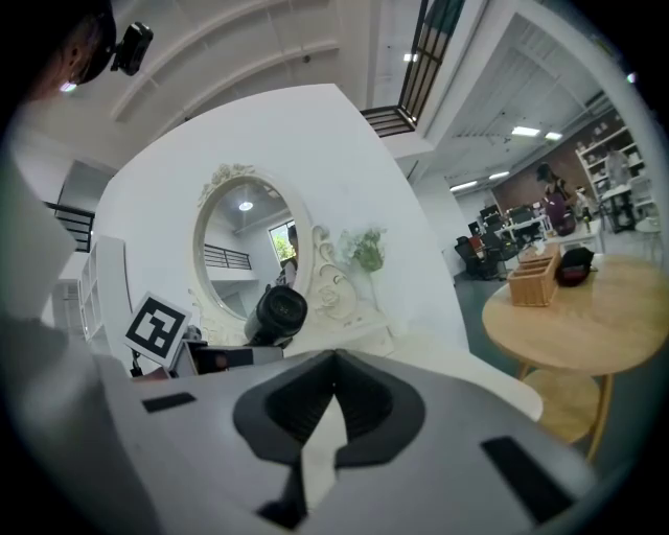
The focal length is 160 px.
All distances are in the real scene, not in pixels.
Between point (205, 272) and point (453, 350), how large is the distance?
2.818 ft

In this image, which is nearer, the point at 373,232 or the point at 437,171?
the point at 373,232

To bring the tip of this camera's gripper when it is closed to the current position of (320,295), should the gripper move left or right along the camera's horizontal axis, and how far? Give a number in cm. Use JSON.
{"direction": "left", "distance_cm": 4.1}

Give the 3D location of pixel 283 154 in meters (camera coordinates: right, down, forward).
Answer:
(-0.209, -0.463, 0.538)

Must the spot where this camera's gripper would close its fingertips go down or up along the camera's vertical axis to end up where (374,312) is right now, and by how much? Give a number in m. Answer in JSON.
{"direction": "down", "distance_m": 0.083}

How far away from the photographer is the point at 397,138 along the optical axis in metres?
2.114

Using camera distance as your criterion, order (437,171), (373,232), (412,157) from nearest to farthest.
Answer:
1. (373,232)
2. (412,157)
3. (437,171)

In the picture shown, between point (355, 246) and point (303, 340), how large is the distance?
0.338 meters

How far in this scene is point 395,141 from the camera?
211.4cm

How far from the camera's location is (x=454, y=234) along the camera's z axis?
131.07 inches

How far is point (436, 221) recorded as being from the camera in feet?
11.057

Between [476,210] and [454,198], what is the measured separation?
1220mm

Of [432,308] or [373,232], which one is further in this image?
[432,308]

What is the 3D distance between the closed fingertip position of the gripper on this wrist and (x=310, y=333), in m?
0.417

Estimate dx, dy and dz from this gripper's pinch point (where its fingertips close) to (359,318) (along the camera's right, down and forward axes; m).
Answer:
(0.076, 0.093, 0.346)

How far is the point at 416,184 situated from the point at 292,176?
13.222 feet

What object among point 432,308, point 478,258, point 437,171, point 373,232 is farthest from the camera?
point 437,171

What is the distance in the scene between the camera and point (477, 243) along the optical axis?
116.31 inches

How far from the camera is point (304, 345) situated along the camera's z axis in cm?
46.0

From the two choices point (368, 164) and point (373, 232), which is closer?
point (373, 232)

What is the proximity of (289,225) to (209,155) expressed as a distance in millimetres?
604

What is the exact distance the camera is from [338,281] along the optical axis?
49.0cm

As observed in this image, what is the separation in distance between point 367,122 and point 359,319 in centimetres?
82.8

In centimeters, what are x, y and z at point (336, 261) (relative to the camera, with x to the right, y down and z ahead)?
(0.1, -2.2, 49.3)

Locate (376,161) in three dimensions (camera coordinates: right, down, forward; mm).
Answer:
(160, -421, 539)

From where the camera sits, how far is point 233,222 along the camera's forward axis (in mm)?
577

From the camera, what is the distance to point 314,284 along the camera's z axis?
19.46 inches
